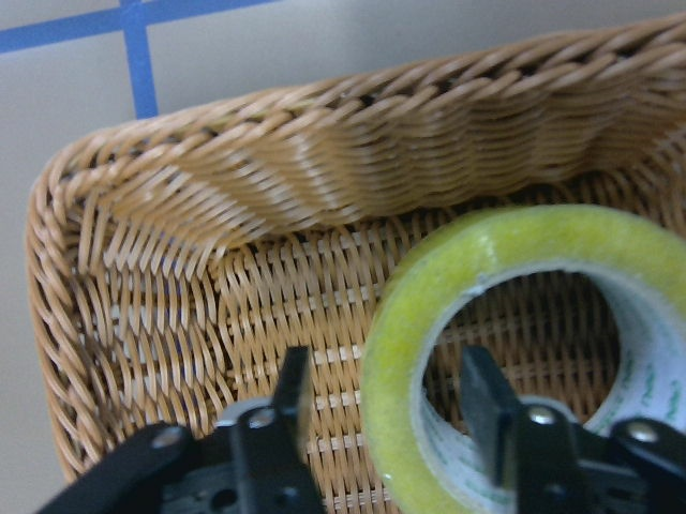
[INFO] tape (x, y): 515,241
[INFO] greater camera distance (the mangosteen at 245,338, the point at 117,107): Mangosteen not visible.
[INFO] farther-by the point at 364,49 vs the point at 121,154: 5.1 cm.
